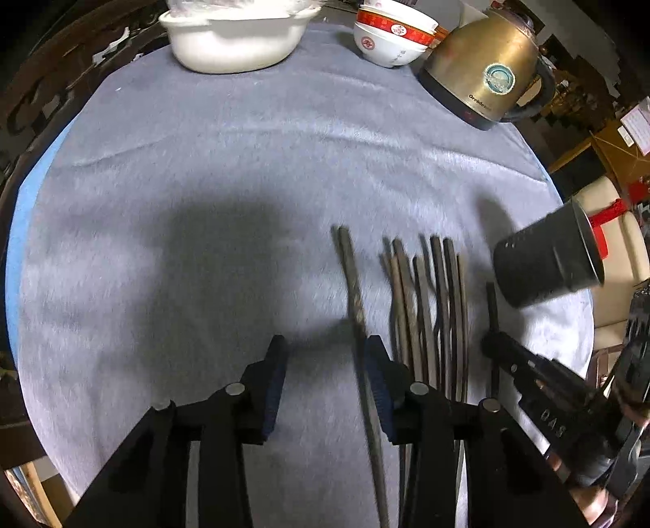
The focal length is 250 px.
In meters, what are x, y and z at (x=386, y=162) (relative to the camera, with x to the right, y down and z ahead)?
(0.055, -0.102, 0.197)

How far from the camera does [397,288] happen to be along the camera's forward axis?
159 mm

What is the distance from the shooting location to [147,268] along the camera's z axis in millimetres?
124

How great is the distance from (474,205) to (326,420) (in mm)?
238

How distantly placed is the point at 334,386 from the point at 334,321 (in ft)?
0.13

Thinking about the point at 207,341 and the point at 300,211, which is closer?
the point at 207,341

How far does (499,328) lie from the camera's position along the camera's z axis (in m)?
0.18

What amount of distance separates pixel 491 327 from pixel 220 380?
0.21 meters

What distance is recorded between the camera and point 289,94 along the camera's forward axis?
0.646ft

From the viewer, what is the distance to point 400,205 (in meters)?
0.19

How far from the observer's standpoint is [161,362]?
0.11 m

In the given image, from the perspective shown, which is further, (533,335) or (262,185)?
(533,335)

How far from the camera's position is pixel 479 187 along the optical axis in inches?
9.08

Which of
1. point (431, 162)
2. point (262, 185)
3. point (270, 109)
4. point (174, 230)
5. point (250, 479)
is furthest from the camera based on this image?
point (431, 162)

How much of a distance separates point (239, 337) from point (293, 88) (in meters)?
0.24

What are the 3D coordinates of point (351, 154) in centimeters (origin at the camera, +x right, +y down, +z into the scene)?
(2.2, -10.4, 18.9)

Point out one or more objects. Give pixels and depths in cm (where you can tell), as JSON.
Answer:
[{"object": "brass kettle", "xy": [483, 68]}, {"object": "plastic bag", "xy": [230, 7]}, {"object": "cup", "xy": [548, 260]}, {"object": "chopstick", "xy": [492, 300], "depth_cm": 18.4}]

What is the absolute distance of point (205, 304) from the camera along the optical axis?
0.13 metres
